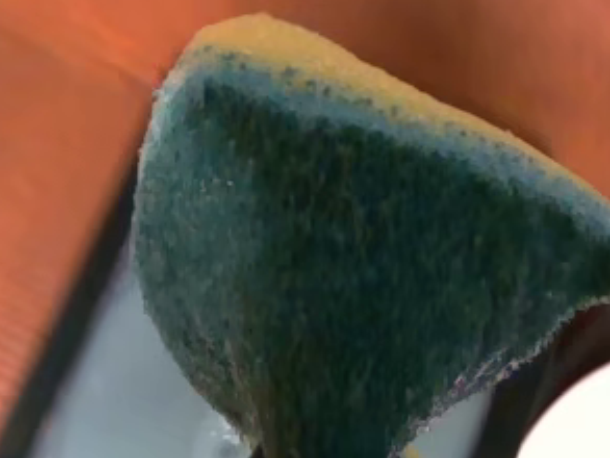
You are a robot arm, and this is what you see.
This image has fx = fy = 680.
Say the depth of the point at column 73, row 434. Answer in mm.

284 millimeters.

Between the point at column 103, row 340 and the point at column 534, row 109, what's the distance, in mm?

229 millimeters.

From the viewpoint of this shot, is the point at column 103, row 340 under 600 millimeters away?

Yes.

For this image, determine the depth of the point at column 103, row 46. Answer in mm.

323 millimeters.

